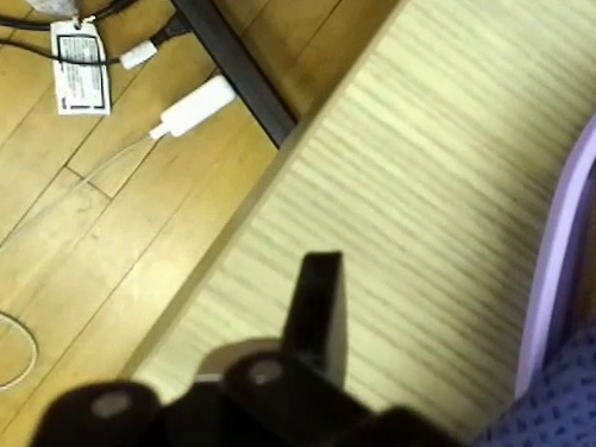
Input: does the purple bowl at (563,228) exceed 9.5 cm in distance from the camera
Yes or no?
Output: yes
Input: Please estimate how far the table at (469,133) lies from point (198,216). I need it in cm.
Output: 73.9 cm
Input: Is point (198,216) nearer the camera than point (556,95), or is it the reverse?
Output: point (556,95)
